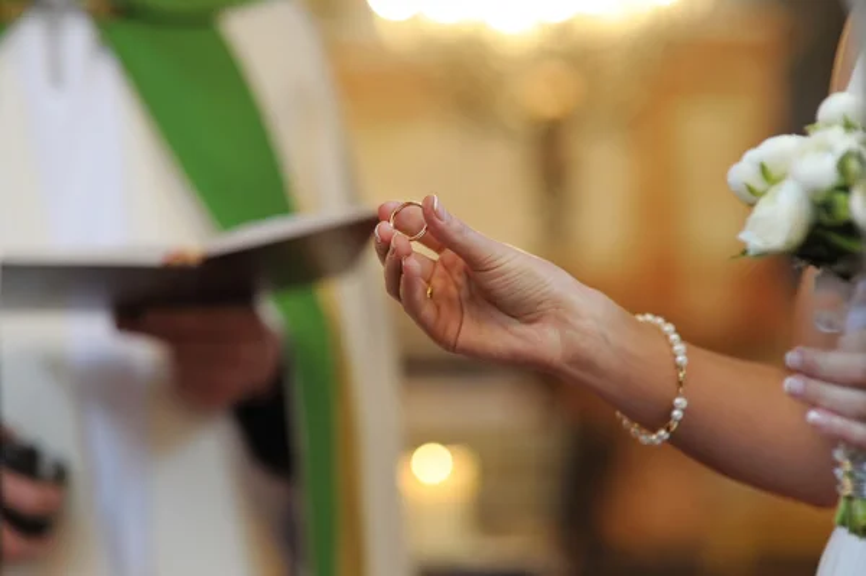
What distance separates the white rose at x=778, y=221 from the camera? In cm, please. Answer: 90.7 centimetres
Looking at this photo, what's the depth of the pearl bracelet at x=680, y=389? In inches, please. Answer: 41.5 inches
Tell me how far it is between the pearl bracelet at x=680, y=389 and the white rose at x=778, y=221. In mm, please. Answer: 177 millimetres
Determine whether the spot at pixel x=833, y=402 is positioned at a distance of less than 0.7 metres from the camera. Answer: no
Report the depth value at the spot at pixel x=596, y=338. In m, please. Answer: 1.037 metres
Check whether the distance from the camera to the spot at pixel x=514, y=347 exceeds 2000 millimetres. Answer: no
